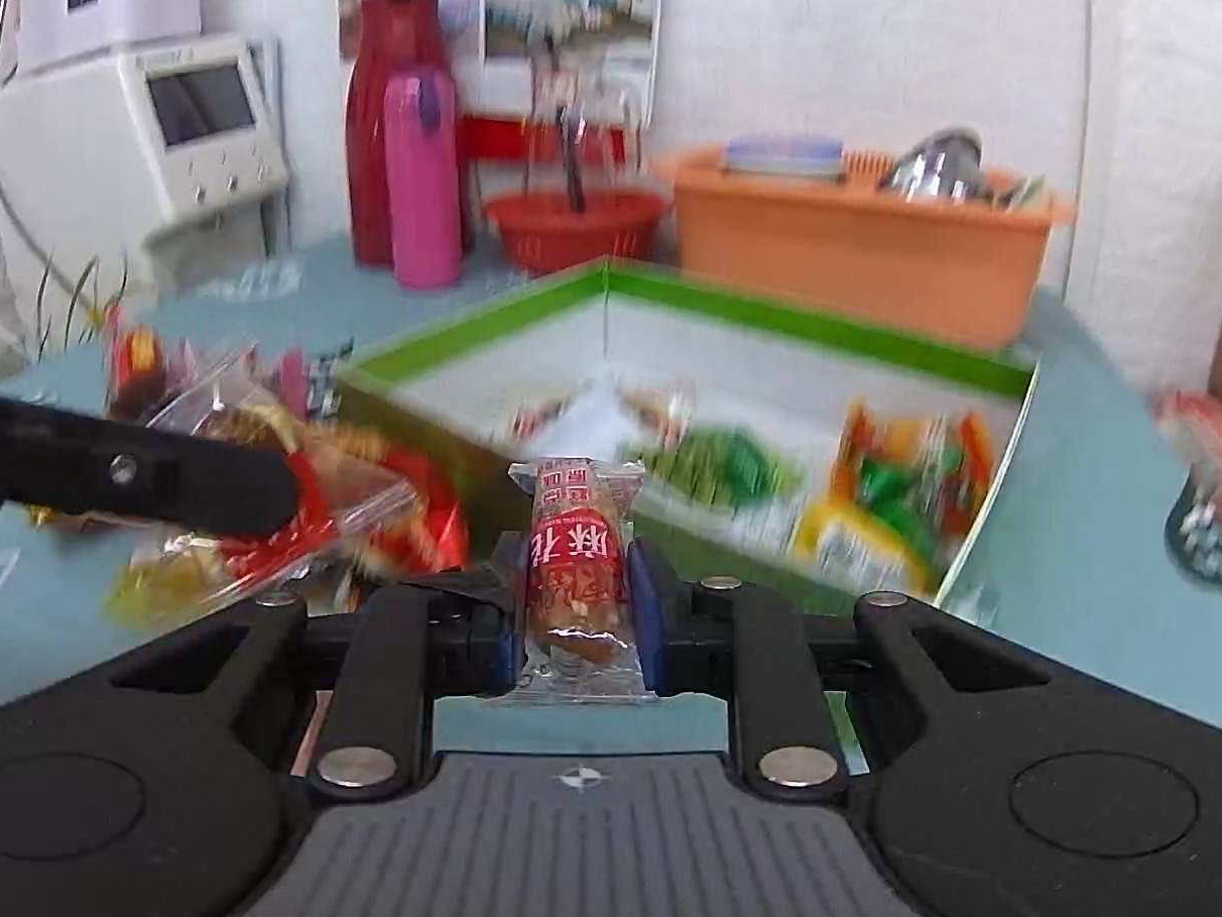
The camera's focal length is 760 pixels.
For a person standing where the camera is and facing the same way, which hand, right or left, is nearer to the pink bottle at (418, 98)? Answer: Left.
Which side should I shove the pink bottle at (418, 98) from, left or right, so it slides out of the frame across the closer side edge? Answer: Right.
